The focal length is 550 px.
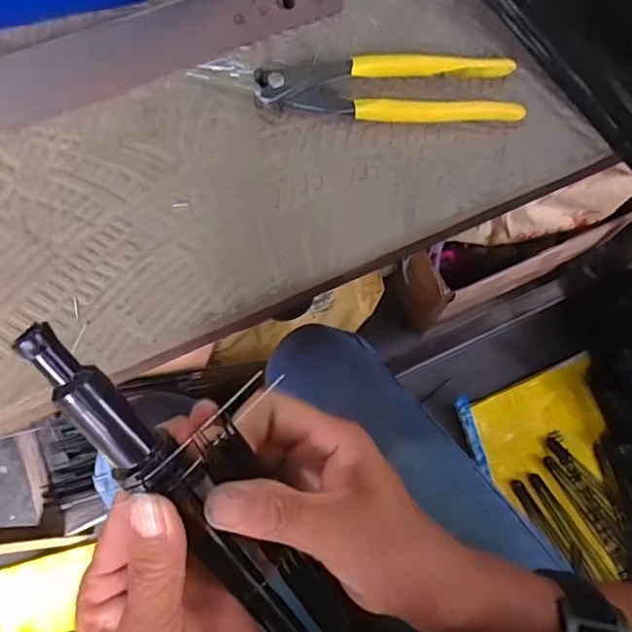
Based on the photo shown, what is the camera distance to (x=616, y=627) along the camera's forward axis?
25.4cm

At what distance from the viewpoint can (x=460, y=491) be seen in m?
0.449

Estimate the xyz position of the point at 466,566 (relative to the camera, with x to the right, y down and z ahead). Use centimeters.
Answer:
(6.3, 10.5, 23.1)

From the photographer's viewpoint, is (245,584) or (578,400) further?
(578,400)

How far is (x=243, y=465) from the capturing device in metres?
0.217

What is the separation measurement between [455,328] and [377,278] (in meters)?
0.179

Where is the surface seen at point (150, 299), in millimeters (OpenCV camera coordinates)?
(-90, -9, 299)

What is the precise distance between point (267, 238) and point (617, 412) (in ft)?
3.189

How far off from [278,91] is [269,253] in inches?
4.16

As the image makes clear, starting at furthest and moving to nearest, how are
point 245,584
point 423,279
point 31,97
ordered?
point 423,279 > point 31,97 > point 245,584

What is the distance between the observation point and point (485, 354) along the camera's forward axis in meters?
1.096

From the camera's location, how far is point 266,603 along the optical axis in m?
0.243

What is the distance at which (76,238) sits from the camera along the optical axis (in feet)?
1.023

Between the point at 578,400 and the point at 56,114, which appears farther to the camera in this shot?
the point at 578,400

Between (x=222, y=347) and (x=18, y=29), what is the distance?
778mm

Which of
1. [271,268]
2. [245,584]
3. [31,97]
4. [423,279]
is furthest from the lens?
[423,279]

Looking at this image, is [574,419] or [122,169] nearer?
[122,169]

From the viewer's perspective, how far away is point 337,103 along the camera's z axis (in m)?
0.350

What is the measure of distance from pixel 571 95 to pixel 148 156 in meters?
0.271

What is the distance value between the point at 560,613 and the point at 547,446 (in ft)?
2.997

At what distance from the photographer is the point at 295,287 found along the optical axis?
0.307 m

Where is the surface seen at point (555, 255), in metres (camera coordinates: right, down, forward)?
(0.438, -0.111, 1.008)

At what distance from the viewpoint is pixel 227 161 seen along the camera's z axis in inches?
13.14
